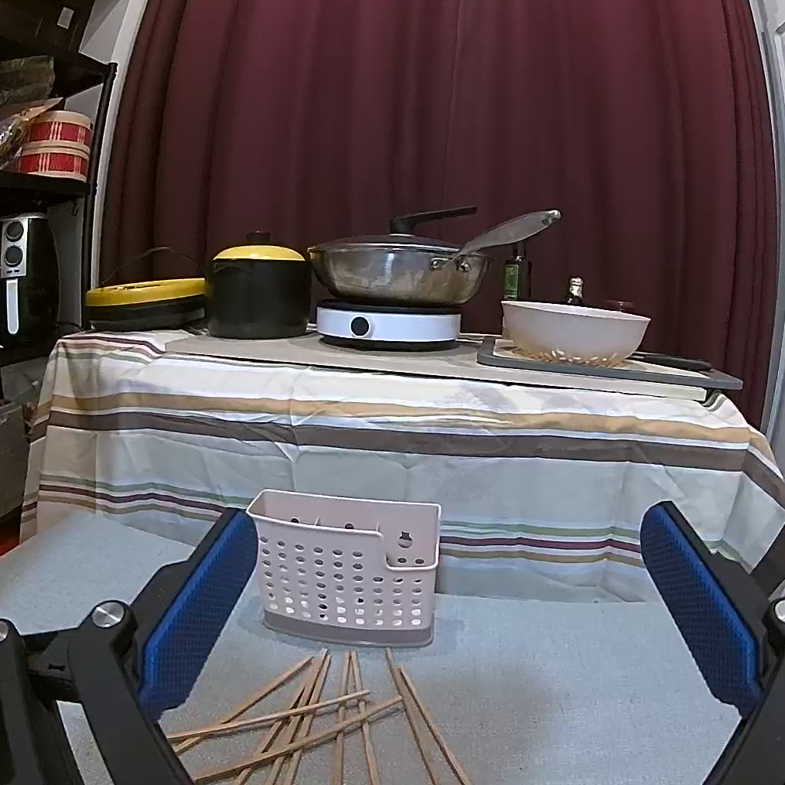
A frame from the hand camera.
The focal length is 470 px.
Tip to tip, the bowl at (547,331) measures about 21 cm.
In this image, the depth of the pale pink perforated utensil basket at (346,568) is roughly 41 cm.
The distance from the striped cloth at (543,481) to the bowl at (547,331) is 21 cm.
